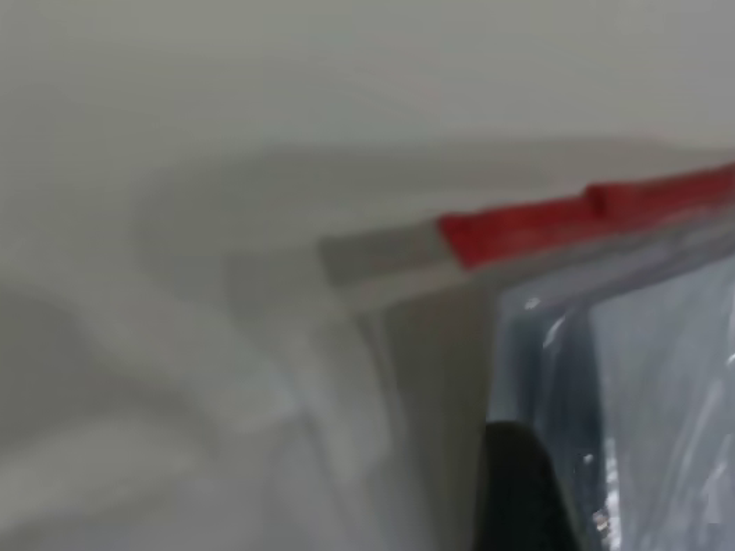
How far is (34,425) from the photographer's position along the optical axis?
13.4cm

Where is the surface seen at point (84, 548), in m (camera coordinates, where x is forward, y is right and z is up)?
(0.138, -0.046, -0.044)

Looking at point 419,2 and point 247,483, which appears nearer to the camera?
point 247,483

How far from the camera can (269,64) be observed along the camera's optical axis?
16.8cm

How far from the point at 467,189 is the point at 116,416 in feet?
0.300

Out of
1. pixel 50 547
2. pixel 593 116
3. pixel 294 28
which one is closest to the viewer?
pixel 50 547

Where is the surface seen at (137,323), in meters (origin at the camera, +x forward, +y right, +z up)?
(0.146, -0.039, -0.008)

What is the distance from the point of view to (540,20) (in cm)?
21.5

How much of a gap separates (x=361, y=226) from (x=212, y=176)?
0.033 m

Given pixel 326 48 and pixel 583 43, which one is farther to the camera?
pixel 583 43

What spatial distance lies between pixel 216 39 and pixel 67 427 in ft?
0.251

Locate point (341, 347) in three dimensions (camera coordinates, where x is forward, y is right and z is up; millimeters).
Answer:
(170, -5, -14)

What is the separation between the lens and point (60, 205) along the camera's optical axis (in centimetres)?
14.2

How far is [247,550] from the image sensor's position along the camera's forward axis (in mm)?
151

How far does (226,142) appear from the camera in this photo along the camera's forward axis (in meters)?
0.162

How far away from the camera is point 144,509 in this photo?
0.144 m

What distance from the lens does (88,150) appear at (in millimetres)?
146

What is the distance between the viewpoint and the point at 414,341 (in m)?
0.180

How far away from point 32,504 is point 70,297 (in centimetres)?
3.3

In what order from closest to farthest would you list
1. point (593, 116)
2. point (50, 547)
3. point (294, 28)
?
point (50, 547) → point (294, 28) → point (593, 116)

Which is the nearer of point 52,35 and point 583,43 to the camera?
point 52,35

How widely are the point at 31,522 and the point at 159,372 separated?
1.21 inches

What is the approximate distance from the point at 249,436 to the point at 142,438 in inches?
0.79
